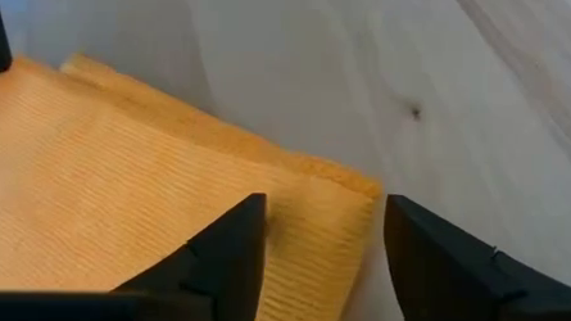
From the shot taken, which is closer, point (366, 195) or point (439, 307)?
point (439, 307)

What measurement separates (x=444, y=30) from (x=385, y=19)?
0.021 meters

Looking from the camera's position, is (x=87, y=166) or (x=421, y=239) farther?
(x=87, y=166)

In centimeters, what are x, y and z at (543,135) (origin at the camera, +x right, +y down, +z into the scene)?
(7.2, -0.7, 11.5)

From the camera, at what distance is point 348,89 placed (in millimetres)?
142

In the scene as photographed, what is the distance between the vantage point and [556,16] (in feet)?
0.408

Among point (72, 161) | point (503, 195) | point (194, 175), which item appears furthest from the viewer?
point (72, 161)

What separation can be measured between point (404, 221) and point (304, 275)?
46 millimetres

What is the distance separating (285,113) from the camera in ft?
0.485

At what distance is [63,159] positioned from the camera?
0.171m

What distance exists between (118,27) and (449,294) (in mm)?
188

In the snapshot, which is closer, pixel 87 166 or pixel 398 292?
pixel 398 292

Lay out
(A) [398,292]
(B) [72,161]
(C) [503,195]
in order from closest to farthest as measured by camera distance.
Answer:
(A) [398,292]
(C) [503,195]
(B) [72,161]

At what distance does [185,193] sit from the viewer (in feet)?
0.482

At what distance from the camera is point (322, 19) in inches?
6.12

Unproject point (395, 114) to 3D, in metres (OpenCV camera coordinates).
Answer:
(0.035, -0.015, 0.133)

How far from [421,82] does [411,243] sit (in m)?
0.067

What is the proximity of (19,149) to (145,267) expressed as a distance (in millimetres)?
88

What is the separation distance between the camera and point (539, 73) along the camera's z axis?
12.1cm

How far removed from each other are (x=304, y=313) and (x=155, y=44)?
0.132 meters

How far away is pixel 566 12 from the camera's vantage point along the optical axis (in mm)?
124

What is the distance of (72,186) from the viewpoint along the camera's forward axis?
0.546 ft

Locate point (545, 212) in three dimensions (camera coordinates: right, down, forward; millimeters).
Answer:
(69, 14, 109)
